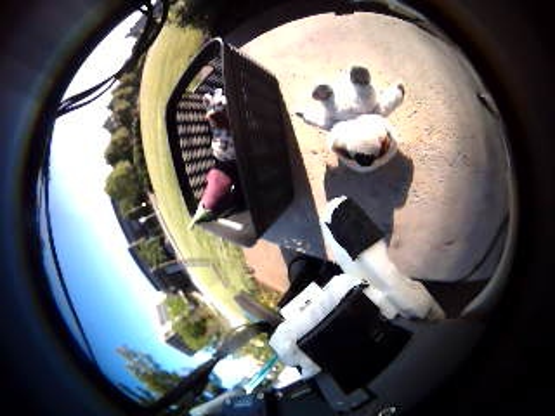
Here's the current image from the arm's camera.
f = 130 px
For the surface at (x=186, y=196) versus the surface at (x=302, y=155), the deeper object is the surface at (x=186, y=196).
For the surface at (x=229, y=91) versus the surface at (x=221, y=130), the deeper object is the surface at (x=221, y=130).
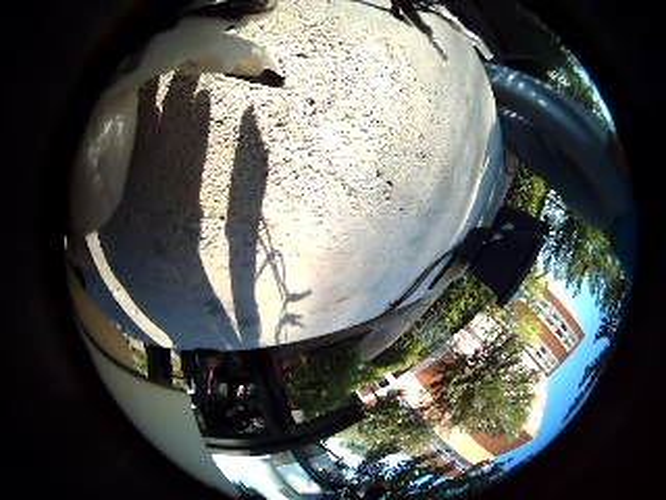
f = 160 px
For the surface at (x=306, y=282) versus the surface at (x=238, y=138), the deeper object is the surface at (x=306, y=282).
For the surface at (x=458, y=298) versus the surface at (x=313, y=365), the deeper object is the surface at (x=458, y=298).
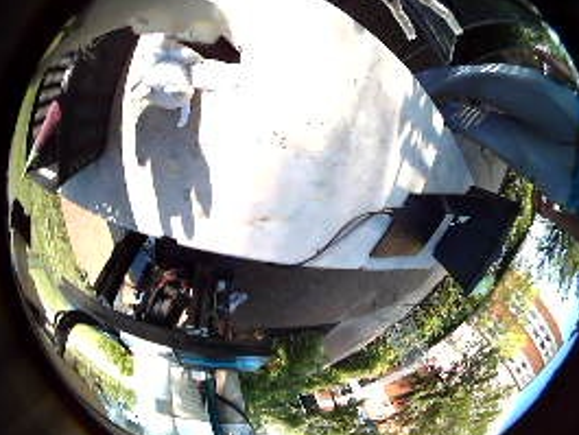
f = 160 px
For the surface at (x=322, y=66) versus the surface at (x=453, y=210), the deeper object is the surface at (x=453, y=210).
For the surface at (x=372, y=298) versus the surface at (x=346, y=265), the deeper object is the surface at (x=372, y=298).
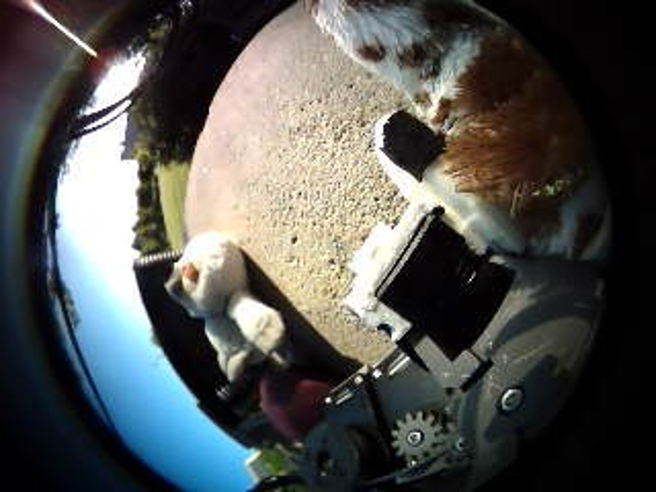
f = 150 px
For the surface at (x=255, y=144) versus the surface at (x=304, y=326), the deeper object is the surface at (x=304, y=326).
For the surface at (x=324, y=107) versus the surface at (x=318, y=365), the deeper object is the surface at (x=318, y=365).
